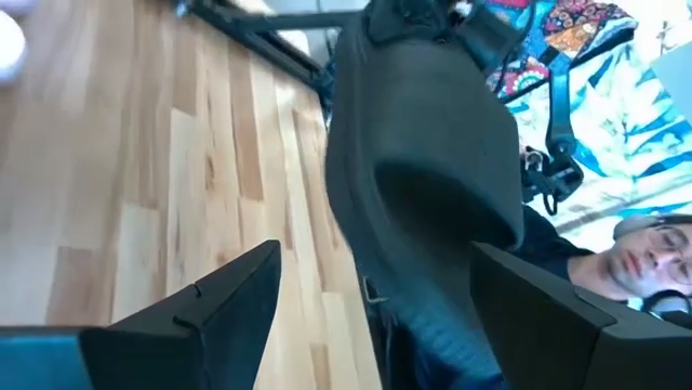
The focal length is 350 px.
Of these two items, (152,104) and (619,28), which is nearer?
(152,104)

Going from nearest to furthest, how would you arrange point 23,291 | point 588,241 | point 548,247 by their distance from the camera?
point 23,291 < point 548,247 < point 588,241

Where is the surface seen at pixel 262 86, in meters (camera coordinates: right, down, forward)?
(-0.149, -0.193, 0.603)

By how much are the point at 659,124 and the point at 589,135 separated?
0.303 metres

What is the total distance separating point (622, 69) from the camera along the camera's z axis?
6.371 ft

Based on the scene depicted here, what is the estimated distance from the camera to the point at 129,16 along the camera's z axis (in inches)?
17.16

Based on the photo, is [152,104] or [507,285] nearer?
[507,285]

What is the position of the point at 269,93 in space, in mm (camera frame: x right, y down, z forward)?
(-138, -182, 611)

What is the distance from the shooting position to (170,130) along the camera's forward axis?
0.413 m

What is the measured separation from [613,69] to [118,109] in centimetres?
245.6

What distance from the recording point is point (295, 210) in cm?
53.2

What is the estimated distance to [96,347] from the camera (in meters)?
0.036

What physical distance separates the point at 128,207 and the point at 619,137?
2361 millimetres

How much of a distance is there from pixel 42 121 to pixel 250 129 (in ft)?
0.835

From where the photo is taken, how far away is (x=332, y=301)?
1.670ft

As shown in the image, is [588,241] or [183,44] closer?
[183,44]

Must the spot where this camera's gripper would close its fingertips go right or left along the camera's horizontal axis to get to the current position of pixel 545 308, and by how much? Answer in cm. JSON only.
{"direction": "right", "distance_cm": 3.0}

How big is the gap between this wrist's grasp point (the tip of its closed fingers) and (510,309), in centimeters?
4.0

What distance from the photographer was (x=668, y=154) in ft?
5.858

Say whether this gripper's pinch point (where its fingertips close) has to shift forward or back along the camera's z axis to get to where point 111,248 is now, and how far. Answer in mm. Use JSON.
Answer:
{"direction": "forward", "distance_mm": 198}

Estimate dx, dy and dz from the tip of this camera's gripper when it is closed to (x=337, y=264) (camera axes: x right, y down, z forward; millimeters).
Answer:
(-27, 86, 446)

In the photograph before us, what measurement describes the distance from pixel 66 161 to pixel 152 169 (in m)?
0.077

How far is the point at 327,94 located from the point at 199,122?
35.6 cm

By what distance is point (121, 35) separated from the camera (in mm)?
415

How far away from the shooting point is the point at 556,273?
892 mm

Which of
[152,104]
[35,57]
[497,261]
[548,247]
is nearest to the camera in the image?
[497,261]

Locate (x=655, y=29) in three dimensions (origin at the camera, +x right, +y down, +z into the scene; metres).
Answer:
(1.962, -1.074, 2.217)
